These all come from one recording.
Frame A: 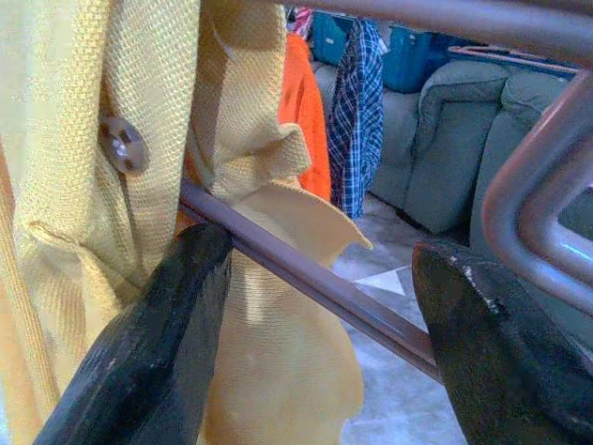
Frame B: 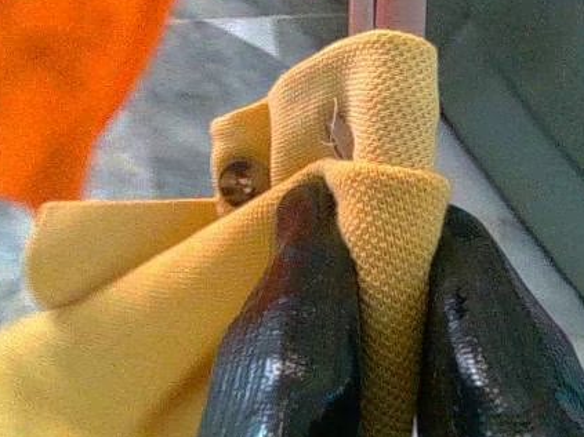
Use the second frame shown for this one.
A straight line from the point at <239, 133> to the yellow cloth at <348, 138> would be 36 millimeters long.
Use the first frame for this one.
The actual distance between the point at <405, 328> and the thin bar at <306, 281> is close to 28 millimeters.
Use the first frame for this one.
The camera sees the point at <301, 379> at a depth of 136 millimeters.
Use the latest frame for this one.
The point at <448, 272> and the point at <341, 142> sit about 30 millimeters from each other.
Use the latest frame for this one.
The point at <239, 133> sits 118 millimeters from the camera.
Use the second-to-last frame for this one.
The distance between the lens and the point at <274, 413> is 136 millimeters.
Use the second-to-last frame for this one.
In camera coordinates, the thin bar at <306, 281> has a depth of 100 millimeters.
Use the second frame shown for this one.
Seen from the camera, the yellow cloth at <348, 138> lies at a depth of 88 millimeters.
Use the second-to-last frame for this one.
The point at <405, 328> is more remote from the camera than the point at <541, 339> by 35 millimeters.
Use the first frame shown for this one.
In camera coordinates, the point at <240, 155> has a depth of 105 millimeters.
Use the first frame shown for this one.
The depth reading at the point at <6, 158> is 104 millimeters.
